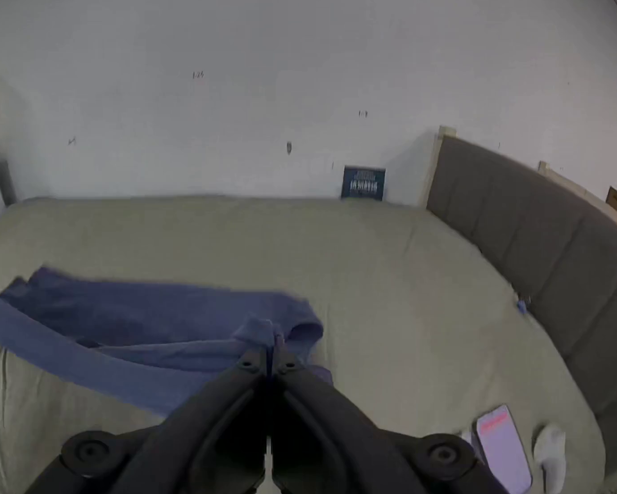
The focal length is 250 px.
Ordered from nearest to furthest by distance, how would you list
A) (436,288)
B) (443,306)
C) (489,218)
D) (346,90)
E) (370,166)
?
1. (443,306)
2. (436,288)
3. (489,218)
4. (346,90)
5. (370,166)

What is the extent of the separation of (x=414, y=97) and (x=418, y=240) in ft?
1.913

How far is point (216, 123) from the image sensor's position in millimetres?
810

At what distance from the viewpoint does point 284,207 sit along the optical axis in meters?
0.860

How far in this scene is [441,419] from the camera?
0.931ft

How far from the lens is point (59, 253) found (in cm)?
46.8

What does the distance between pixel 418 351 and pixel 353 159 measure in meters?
0.764

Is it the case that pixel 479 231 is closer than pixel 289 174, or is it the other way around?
pixel 479 231

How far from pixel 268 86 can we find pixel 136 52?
53.5 cm

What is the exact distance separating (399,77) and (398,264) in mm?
717

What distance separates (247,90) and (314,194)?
0.477 m

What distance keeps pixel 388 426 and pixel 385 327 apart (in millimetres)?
180

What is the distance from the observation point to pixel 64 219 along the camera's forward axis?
0.636m

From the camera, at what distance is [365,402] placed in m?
0.312

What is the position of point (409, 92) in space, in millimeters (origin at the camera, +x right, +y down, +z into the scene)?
(411, -586, 825)

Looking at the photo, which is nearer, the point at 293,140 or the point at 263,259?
the point at 263,259

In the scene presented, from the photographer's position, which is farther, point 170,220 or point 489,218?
point 170,220

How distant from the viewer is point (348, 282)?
1.740ft

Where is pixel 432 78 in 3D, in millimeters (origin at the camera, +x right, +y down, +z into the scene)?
(520, -653, 797)

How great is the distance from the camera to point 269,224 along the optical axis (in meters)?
0.736

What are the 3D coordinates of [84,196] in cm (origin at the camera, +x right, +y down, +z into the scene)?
(-103.0, -23.4, 84.8)

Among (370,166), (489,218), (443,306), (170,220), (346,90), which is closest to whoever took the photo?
(443,306)

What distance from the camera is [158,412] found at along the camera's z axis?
0.227 meters
